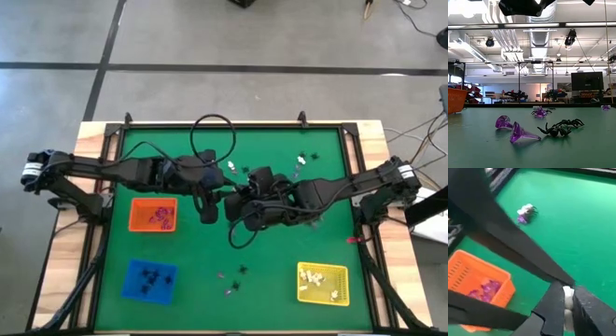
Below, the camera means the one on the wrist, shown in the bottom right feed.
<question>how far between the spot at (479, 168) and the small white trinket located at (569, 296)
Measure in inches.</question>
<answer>2.8in</answer>
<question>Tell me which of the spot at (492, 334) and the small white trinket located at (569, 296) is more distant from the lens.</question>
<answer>The spot at (492, 334)</answer>
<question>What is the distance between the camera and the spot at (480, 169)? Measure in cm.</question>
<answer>10.7cm</answer>
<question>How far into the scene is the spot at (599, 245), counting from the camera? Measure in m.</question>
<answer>0.422m</answer>
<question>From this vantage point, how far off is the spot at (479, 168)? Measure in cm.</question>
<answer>10.6cm</answer>
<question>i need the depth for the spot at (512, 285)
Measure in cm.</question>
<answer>41.5cm</answer>
